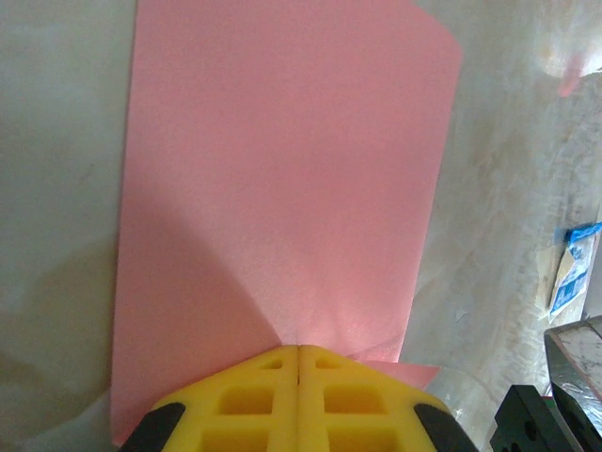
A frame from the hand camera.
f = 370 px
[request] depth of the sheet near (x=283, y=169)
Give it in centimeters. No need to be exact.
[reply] approximately 8 cm
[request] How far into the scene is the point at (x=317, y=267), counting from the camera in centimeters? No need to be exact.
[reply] approximately 9 cm
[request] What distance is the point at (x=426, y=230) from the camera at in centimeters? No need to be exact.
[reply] approximately 13 cm
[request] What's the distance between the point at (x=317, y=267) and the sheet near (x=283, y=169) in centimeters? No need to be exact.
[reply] approximately 3 cm
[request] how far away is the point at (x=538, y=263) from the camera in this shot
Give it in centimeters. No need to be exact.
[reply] approximately 27 cm
